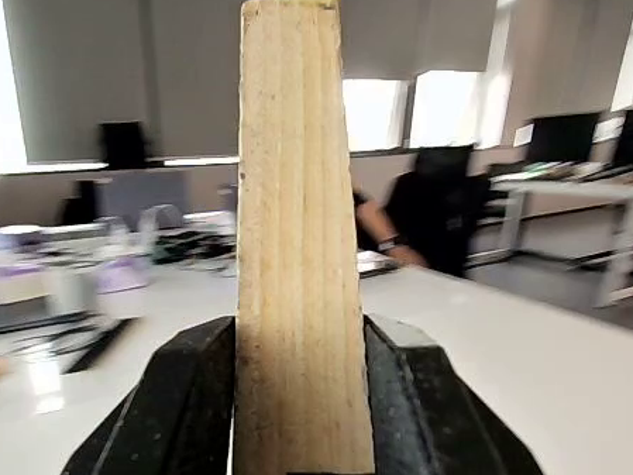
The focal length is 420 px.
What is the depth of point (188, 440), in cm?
6.2
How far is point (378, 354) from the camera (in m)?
0.084
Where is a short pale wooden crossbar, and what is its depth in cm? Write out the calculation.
Location: (300, 188)
Edge pixels: (237, 307), (359, 301)
Size in the image = √((359 - 237)² + (307 - 301)²) = 122 px
Actual size ≈ 2.8 cm
Depth = focal length × actual size / size in the image = 420 × 2.8 / 122 = 9.6 cm
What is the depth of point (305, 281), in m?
0.097
